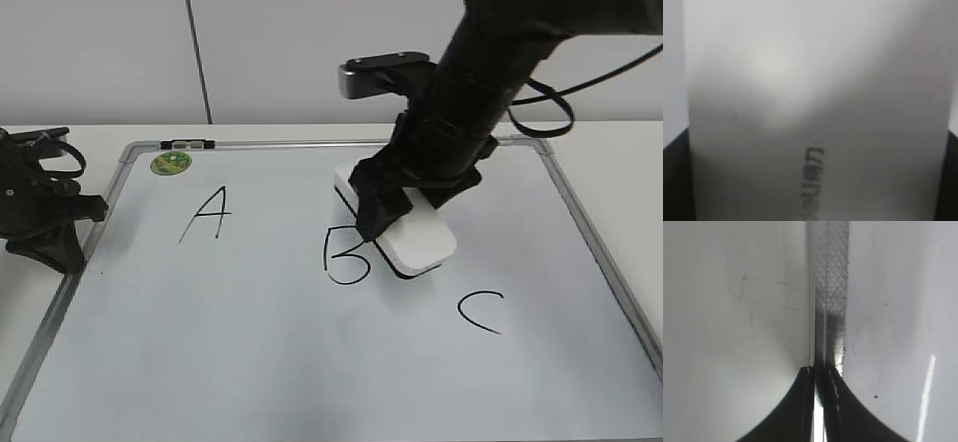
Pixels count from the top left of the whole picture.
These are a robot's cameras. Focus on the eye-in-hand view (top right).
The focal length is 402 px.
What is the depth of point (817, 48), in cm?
8.8
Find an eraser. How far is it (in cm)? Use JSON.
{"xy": [822, 87], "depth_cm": 9.0}
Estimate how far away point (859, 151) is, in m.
0.093
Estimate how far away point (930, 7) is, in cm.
8.7
